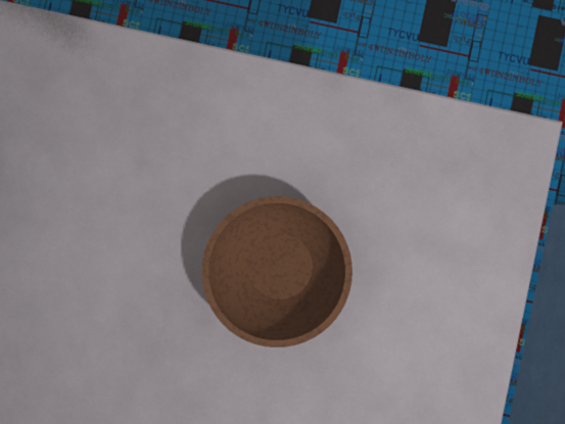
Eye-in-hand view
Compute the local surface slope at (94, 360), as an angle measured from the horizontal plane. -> 0 degrees
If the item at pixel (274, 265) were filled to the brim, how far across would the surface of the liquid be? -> 0.096 m
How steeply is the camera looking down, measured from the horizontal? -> 87 degrees
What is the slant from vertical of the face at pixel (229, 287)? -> 36 degrees
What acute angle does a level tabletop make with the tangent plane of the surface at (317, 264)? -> 41 degrees
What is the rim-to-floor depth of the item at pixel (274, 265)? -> 0.039 m
